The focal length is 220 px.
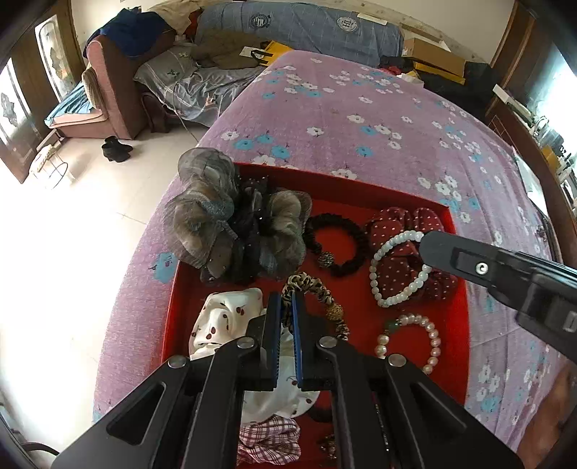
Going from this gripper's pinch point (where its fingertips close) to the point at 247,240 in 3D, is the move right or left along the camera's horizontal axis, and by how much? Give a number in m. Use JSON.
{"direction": "left", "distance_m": 0.023}

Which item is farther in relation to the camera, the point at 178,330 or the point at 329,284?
the point at 329,284

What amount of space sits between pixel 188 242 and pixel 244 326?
57 mm

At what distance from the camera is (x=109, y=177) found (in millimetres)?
1117

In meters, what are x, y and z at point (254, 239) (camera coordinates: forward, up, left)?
(0.130, 0.001, 0.019)

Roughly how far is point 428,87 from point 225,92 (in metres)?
1.06

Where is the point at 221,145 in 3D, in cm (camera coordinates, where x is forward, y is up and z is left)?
(22.3, 10.6, 7.3)

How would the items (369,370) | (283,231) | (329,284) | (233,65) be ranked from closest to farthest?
(369,370), (283,231), (329,284), (233,65)

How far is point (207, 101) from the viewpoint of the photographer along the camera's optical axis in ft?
3.15

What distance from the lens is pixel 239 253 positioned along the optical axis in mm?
124

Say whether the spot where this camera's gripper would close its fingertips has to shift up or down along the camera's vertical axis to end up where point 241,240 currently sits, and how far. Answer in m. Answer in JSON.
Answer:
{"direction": "up", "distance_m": 0.035}

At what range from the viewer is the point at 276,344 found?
7.9cm

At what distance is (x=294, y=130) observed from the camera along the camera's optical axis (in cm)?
25.0

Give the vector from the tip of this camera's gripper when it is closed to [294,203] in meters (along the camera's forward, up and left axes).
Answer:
(0.025, 0.062, -0.006)

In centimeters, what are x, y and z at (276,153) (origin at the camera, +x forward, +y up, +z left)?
(22.9, 9.6, 1.1)

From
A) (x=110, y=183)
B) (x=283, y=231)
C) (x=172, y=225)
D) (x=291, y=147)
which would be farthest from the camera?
(x=110, y=183)

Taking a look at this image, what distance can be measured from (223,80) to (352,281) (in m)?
1.23

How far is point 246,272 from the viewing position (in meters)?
0.13

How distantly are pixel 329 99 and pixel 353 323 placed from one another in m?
0.33

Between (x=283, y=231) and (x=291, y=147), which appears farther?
(x=291, y=147)

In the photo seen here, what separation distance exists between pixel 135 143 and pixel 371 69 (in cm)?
161.7

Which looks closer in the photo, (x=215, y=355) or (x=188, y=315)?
(x=215, y=355)

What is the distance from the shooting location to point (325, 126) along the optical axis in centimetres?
26.3

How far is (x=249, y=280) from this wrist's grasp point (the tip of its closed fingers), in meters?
0.03

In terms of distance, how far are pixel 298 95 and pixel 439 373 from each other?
0.40m

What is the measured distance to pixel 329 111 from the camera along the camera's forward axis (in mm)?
282

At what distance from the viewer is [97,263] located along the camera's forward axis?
873 mm
